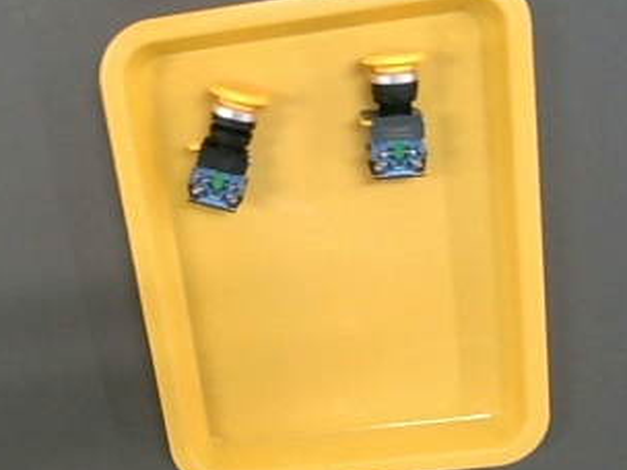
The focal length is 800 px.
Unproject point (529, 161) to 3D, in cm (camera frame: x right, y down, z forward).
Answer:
(13.3, -4.5, 52.1)

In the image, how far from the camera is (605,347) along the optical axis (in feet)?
1.912

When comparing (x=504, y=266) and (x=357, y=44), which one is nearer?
(x=357, y=44)

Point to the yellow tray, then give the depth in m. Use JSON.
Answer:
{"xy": [351, 353], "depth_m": 0.577}

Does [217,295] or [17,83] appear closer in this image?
[17,83]

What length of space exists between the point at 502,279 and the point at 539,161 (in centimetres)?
8.2

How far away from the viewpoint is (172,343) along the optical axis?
54.6 centimetres

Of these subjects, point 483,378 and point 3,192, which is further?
point 483,378

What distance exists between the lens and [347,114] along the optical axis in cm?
53.4

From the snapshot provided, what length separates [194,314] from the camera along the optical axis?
0.564m

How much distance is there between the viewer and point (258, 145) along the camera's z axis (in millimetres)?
536

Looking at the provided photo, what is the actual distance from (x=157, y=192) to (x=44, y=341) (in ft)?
0.482

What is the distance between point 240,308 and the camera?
56.5 cm

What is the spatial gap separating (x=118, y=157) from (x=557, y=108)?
285mm

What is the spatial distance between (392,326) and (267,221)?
116mm

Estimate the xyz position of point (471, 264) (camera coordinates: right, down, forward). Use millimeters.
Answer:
(106, 21, 562)

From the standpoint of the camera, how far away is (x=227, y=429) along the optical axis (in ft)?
1.929

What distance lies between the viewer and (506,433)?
577mm
